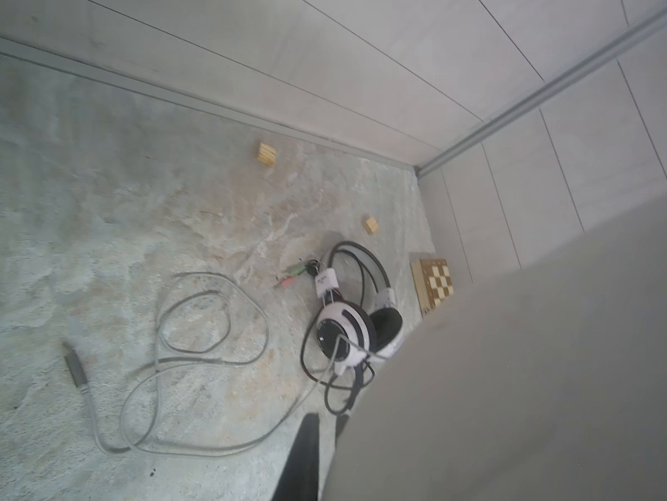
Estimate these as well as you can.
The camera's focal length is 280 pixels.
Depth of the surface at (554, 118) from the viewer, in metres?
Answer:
About 0.669 m from the camera.
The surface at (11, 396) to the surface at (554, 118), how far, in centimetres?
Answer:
About 99.9 cm, straight-line.
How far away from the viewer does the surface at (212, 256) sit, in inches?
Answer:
Depth: 16.1 in.
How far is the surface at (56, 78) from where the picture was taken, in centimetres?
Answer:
Approximately 35.5 cm.
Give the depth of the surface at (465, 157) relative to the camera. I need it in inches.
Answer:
Its depth is about 32.3 in.
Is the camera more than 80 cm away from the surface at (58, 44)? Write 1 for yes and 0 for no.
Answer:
0
